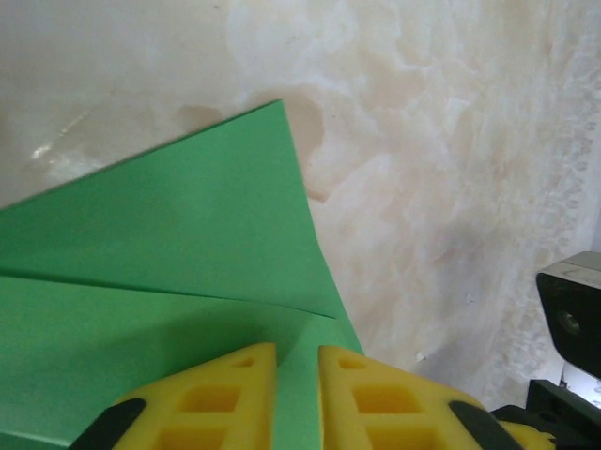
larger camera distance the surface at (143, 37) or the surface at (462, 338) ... surface at (462, 338)
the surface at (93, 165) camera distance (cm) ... 6
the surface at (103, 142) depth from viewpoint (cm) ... 6
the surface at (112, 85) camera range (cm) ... 6
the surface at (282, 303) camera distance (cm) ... 10
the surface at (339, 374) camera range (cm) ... 7
